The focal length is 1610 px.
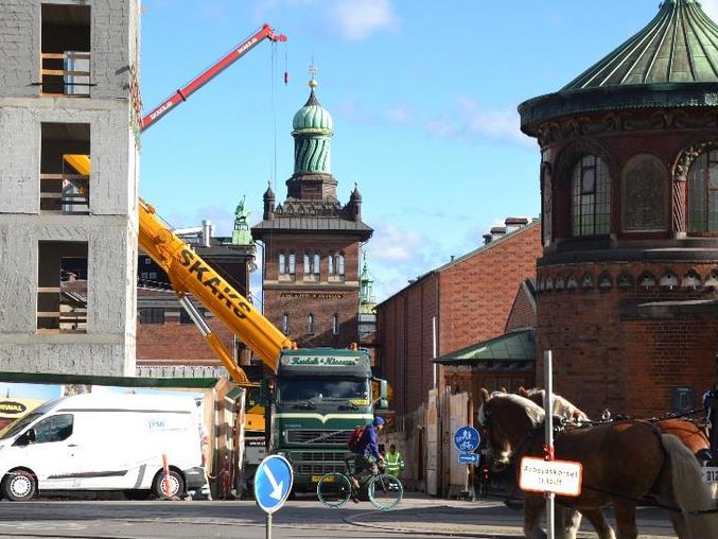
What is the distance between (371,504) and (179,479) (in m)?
5.44

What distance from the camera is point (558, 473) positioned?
13386mm

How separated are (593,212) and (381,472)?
6985mm

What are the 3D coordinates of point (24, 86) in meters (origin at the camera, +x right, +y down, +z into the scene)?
(-8.72, -4.78, 42.07)

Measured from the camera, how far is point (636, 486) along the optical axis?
52.4ft

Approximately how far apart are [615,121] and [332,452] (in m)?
11.2

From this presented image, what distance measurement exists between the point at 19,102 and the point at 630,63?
55.5 ft

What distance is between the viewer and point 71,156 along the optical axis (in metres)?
48.8

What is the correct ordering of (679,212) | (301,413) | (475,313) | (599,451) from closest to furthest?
(599,451)
(679,212)
(301,413)
(475,313)

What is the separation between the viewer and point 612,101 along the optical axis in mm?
31981

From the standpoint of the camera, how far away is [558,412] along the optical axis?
18536 mm

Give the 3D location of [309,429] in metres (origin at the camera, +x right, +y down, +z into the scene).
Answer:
(-1.19, 3.81, 38.47)

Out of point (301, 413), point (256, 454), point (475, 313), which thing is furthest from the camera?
point (475, 313)

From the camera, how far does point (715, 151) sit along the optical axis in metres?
31.6

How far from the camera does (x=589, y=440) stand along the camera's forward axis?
54.3 ft

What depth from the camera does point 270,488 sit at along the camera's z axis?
16.1 meters

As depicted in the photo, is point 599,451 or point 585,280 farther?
point 585,280

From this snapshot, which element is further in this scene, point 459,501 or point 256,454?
point 256,454

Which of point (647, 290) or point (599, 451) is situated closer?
point (599, 451)

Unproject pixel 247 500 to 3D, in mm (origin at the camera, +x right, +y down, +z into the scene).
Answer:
(-2615, 5421, 37946)

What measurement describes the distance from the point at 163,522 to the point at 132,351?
58.4ft

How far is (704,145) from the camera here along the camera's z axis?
31583 mm

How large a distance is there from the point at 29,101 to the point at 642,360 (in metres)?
18.6
